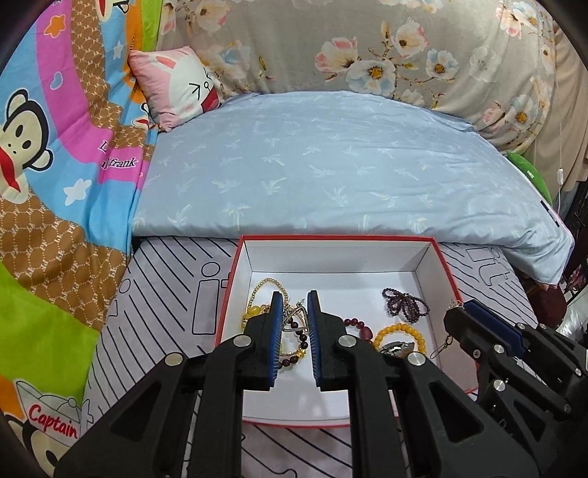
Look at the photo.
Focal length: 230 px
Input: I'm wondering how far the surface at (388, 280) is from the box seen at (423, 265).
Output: 5.1 centimetres
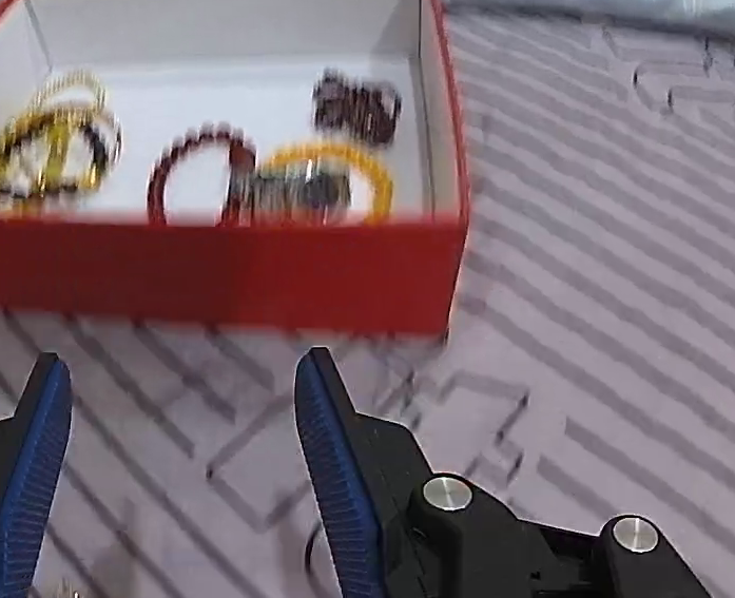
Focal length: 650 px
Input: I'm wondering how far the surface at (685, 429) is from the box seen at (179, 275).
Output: 19.3 centimetres
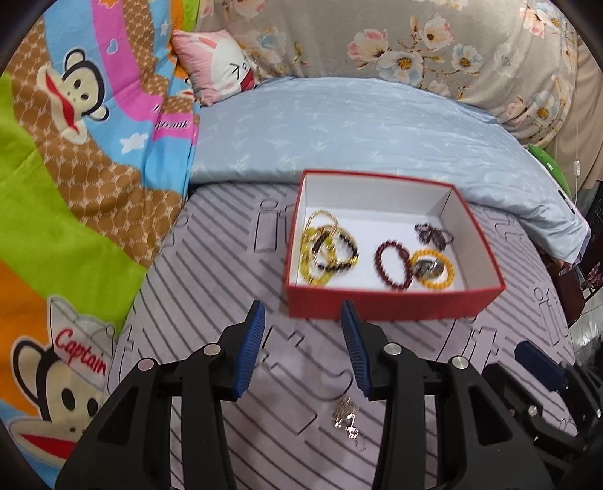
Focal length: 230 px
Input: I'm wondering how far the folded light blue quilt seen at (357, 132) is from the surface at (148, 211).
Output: 45.5 centimetres
